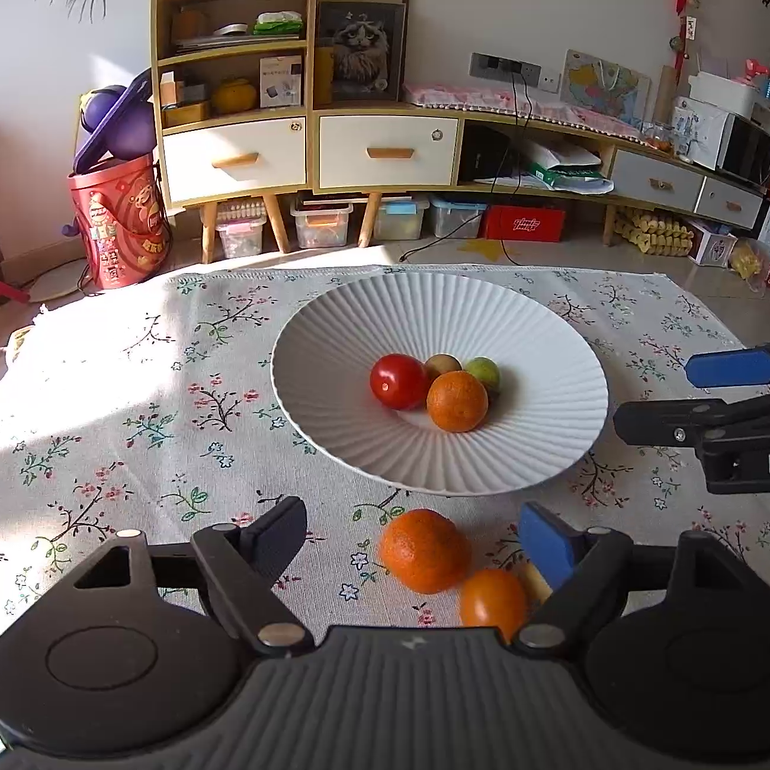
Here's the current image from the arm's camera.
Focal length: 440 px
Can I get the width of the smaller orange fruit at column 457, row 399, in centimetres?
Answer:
3.6 cm, roughly.
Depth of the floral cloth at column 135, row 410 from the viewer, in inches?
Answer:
Maybe 10.3 in.
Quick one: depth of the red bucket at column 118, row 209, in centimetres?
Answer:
The red bucket at column 118, row 209 sits about 86.5 cm away.
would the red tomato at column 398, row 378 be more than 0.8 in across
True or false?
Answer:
True.
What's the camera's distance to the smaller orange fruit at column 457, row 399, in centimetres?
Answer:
Somewhere near 25.3 cm.
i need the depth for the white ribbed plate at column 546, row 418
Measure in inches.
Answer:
I'd say 10.3 in.
